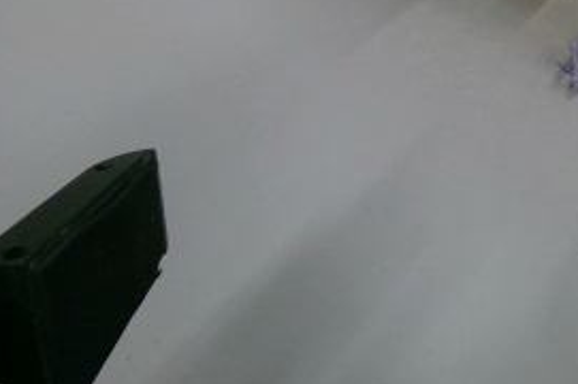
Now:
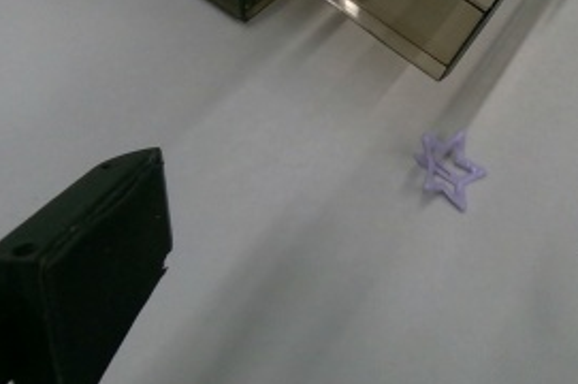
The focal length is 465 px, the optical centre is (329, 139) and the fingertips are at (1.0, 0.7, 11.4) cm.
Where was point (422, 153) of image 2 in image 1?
[568, 58]
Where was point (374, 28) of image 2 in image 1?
out of view
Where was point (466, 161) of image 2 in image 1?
out of view
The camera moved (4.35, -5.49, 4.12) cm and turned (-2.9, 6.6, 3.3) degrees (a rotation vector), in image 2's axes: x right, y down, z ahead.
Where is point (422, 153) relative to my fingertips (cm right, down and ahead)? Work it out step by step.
Same point in image 1: (568, 58)
Lens distortion: small
Without the rotation = (568, 58) rotated by (2.9, -6.6, -3.3) degrees = (501, 27)
Disparity in y = 27 − 153 = -126 px
Pixels from centre = 27 − 139 = -112 px
Depth = (focal length × move down − pixels from centre × move ahead) / disparity = (465 × (-5.49) − (-112) × 4.12) / (-126) = (-2552.85 − (-461.44)) / (-126) = -2091.41 / (-126) = 16.6 cm
Right of the camera = (x − centre x) × depth / focal length = (422 − 329) × 16.6 / 465 = 3.3 cm
Down from the camera = (y − centre y) × depth / focal length = (153 − 139) × 16.6 / 465 = 0.5 cm
From the fingertips = (right, down, depth) − fingertips = (3.3, 0.5, 16.6) − (1.0, 0.7, 11.4) = (2.3, -0.2, 5.2) cm
Between the fingers? no
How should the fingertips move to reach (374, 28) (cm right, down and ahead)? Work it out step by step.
Same point in image 1: out of view, so can't triangulate
Estimated depth ≈ 15.7 cm
Right of the camera = (x − centre x) × depth / focal length = (374 − 329) × 15.7 / 465 = 1.5 cm
Down from the camera = (y − centre y) × depth / focal length = (28 − 139) × 15.7 / 465 = -3.7 cm
From the fingertips = (right, down, depth) − fingertips = (1.5, -3.7, 15.7) − (1.0, 0.7, 11.4) = (0.5, -4.4, 4.3) cm
Between the fingers? no
